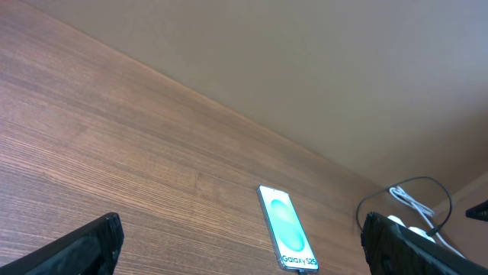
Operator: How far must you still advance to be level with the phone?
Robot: 0.173 m
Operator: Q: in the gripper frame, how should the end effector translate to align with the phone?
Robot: right by 0.071 m, down by 0.227 m
